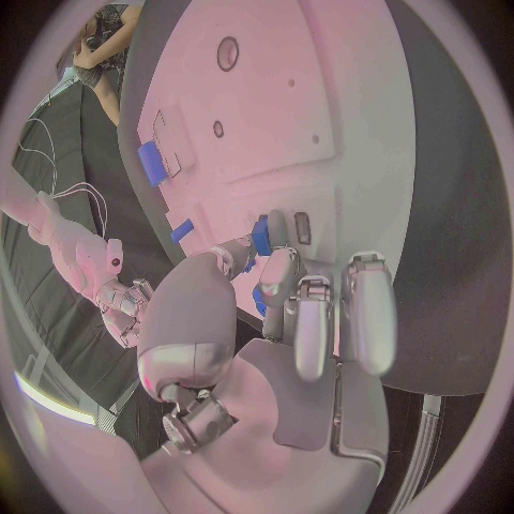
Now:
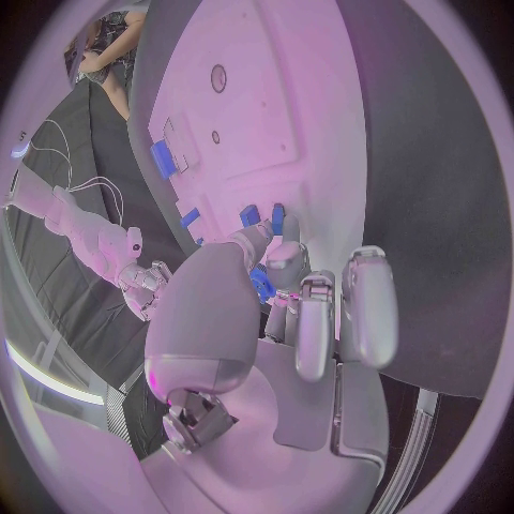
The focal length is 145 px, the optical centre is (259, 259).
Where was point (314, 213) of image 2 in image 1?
[346, 225]
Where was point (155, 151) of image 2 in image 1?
[143, 154]
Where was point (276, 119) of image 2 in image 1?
[308, 102]
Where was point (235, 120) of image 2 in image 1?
[247, 105]
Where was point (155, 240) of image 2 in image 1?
[145, 254]
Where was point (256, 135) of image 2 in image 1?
[277, 123]
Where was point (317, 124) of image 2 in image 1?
[360, 115]
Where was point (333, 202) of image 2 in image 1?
[372, 212]
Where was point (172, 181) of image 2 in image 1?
[162, 188]
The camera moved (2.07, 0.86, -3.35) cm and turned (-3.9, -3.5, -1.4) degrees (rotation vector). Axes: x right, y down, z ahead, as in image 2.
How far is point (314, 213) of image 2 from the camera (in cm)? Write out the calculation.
In image 1: (346, 225)
Lens distortion: too large to triangulate
Depth ≈ 12.3 cm
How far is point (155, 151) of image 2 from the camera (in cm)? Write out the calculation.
In image 1: (143, 154)
Lens distortion: too large to triangulate
Depth ≈ 19.9 cm
